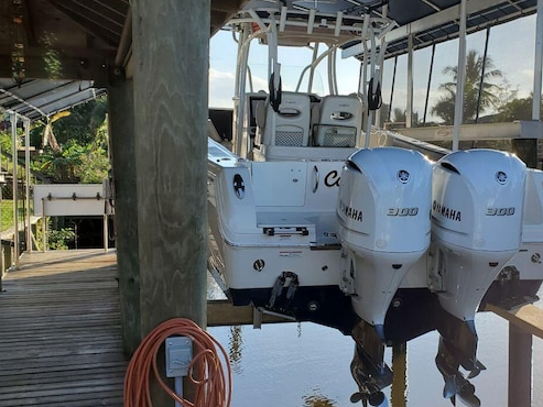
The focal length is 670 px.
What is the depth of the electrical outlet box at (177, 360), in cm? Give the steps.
Edge pixels: (177, 336), (177, 378)
True size ≈ 13.6 cm
Apparent size = 378 − 336 = 42 px
Distance from the camera = focal length × true size ÷ apparent size = 670 × 13.6 ÷ 42 = 217.0 cm
